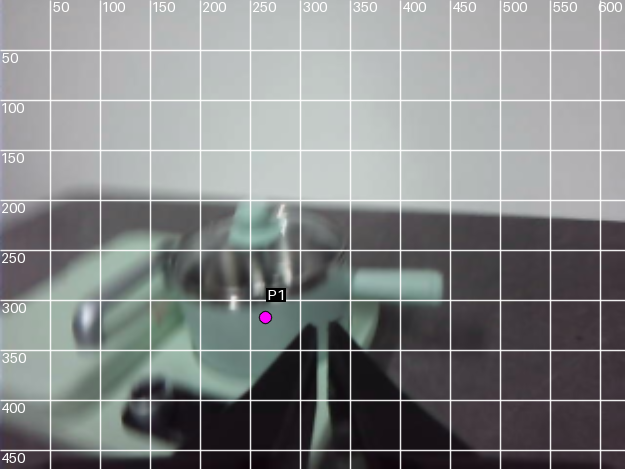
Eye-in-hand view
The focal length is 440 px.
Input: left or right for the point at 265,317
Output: Left.
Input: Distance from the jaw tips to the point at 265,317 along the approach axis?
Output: 0.188 metres.
